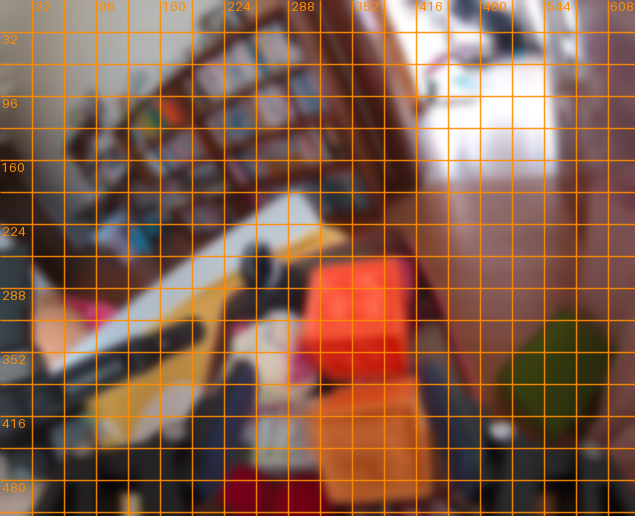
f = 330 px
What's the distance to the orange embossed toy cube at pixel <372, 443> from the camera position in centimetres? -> 13.2 centimetres
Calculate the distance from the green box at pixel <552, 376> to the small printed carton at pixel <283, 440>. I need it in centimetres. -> 76.6 centimetres
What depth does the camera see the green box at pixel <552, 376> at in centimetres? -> 62.1 centimetres
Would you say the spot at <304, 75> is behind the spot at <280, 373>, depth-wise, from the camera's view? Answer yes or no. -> yes
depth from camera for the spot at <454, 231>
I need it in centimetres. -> 131.7 centimetres
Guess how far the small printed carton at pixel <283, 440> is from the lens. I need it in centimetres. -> 17.5 centimetres
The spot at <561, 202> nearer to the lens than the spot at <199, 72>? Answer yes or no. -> yes
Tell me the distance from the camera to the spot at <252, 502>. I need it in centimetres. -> 16.2 centimetres
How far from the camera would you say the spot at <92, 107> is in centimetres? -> 199.6 centimetres
